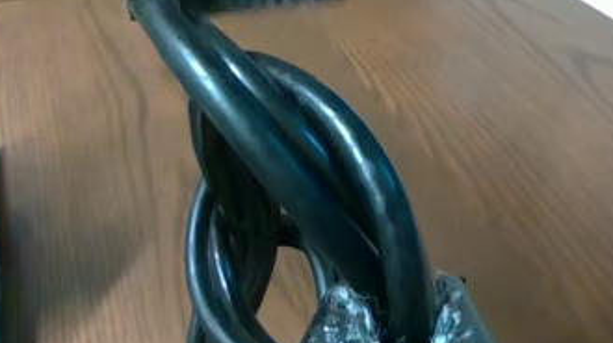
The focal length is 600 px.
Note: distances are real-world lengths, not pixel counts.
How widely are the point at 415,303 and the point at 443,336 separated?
12mm

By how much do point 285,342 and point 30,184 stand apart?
33.0 centimetres

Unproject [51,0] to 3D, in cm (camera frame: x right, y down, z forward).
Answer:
(-38.0, -25.9, 94.3)

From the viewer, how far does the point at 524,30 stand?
0.740 metres

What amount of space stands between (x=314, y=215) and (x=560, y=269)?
439mm

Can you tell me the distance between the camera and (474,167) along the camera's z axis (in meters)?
0.572

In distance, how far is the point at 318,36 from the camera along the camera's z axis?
784 millimetres

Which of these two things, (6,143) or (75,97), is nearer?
(6,143)

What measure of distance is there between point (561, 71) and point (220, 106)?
0.658 m

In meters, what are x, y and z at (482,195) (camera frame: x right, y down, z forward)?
(0.163, 0.022, 0.545)

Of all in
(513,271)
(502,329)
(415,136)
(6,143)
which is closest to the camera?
(502,329)

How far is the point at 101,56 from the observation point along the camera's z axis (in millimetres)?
807

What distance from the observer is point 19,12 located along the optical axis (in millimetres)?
927

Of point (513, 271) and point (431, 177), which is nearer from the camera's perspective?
point (513, 271)

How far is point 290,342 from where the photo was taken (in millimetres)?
466

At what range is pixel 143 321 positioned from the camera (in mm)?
500

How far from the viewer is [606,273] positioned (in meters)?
0.466

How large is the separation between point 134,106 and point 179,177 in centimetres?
14.5

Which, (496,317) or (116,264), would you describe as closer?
(496,317)

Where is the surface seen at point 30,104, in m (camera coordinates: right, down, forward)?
(-0.318, -0.080, 0.743)

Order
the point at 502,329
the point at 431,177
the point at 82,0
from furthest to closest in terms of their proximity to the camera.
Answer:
the point at 82,0, the point at 431,177, the point at 502,329

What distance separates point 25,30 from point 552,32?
0.720 metres

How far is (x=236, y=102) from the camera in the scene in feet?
0.320
